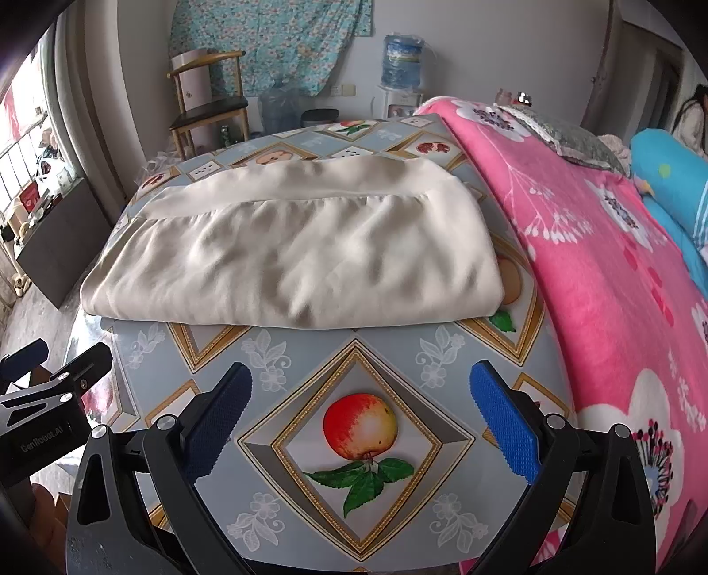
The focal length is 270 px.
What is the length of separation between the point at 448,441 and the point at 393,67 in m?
1.813

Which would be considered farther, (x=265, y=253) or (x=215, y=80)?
(x=215, y=80)

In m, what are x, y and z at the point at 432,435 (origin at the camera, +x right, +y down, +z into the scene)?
(0.056, 0.113, 0.184)

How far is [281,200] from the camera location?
0.297 m

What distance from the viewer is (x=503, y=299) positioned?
0.246m

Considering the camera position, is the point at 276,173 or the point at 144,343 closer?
the point at 144,343

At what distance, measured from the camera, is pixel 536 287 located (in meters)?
0.258

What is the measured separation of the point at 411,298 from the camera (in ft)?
0.737

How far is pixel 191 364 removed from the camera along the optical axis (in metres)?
0.217

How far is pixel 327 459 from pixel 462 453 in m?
0.104

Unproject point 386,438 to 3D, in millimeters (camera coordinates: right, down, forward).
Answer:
(19, 113, 183)

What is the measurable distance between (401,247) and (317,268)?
8.5 cm

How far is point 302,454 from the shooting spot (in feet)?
0.568

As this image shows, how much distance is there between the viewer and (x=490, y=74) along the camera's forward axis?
1353 mm

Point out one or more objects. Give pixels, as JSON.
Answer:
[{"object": "pink floral blanket", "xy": [620, 265]}]

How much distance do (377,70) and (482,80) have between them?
0.783 meters

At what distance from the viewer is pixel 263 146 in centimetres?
47.9
